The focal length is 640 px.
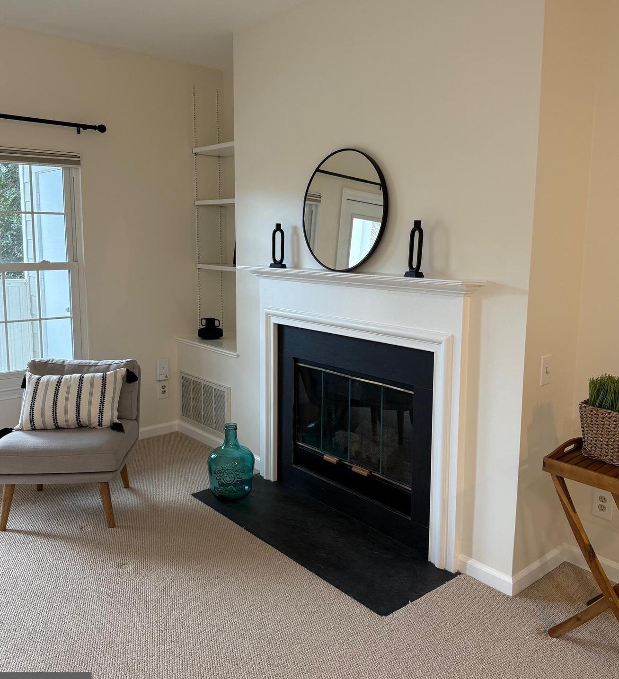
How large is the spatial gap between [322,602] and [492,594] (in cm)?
69

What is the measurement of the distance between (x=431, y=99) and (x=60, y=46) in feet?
7.76

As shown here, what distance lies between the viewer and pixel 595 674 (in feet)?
6.88

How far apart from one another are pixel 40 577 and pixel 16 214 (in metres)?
2.15

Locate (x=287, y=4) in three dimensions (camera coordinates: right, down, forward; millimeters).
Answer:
(-112, -1666, 3198)

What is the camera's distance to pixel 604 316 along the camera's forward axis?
8.51 ft

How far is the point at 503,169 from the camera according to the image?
2403 mm

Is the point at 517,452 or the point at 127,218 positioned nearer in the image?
the point at 517,452

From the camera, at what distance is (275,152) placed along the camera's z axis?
3.43 metres

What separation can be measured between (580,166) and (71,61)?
295cm

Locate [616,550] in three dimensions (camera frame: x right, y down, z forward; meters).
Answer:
(1.29, 0.89, 2.67)

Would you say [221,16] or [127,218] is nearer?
[221,16]

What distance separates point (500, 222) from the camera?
2.43m

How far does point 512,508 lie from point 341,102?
196 cm

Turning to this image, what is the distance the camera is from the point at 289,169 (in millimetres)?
3355

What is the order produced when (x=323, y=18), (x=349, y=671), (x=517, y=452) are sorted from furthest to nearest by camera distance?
1. (x=323, y=18)
2. (x=517, y=452)
3. (x=349, y=671)

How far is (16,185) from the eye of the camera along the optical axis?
3757 millimetres

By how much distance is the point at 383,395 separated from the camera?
9.85 feet

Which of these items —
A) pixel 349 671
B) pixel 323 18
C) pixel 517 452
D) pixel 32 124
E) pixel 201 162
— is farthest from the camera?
pixel 201 162

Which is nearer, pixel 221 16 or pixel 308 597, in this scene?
pixel 308 597

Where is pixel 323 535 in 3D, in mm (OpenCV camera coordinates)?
(66, 928, 3000)

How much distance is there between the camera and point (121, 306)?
4.20m

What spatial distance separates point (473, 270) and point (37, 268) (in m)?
2.65
